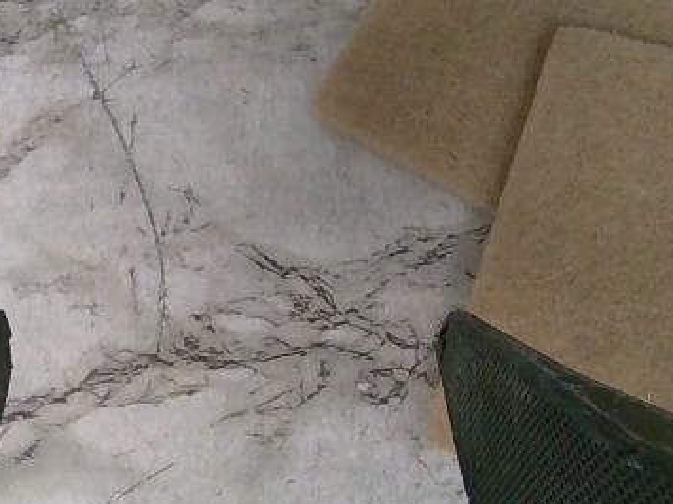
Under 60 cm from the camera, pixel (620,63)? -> yep
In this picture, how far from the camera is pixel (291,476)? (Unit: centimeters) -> The depth is 25.2 cm.
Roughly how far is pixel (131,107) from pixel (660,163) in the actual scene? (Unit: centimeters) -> 18.6 cm
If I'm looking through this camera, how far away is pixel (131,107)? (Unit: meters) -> About 0.280 m from the camera.
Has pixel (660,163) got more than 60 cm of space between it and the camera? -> nope
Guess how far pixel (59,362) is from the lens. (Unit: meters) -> About 0.260 m from the camera.
